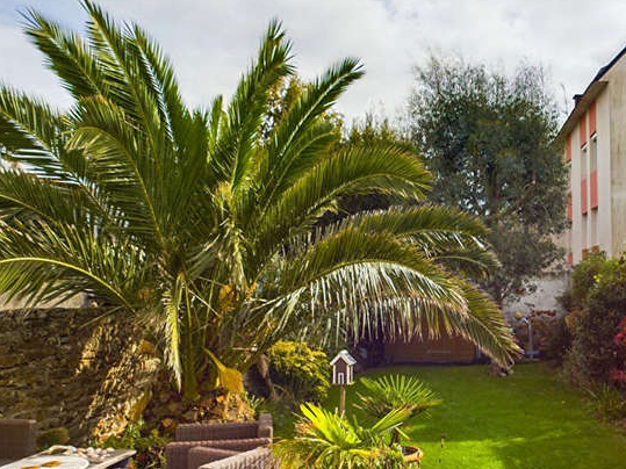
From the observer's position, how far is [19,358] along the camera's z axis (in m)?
7.32

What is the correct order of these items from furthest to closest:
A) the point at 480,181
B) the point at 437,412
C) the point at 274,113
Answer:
the point at 480,181
the point at 274,113
the point at 437,412

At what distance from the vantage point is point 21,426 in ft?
19.8

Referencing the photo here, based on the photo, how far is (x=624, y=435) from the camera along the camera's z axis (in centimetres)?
750

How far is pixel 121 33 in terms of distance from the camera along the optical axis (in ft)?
21.6

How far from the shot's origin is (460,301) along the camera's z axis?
19.6 feet

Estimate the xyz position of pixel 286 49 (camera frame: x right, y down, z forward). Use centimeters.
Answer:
(-21, -181, 653)

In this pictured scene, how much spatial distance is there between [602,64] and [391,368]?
31.2ft

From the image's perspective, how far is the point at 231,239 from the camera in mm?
6109

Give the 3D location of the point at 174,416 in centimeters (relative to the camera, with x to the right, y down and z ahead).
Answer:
(-137, 188, 664)

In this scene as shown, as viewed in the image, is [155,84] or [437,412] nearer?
[155,84]

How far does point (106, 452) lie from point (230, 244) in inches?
82.0

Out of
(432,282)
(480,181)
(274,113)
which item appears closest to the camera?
(432,282)

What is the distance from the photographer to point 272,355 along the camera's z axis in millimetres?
9543

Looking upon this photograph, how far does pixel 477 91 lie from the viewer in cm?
1569

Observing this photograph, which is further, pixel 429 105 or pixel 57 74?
pixel 429 105

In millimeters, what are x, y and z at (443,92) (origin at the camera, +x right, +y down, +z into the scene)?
(3338, -3560, 15886)

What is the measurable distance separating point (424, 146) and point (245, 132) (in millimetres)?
9880

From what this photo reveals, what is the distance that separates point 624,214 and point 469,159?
4010 mm

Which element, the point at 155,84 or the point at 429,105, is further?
the point at 429,105

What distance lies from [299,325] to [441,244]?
1.96 meters

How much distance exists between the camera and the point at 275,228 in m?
6.57

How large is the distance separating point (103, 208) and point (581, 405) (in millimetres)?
7442
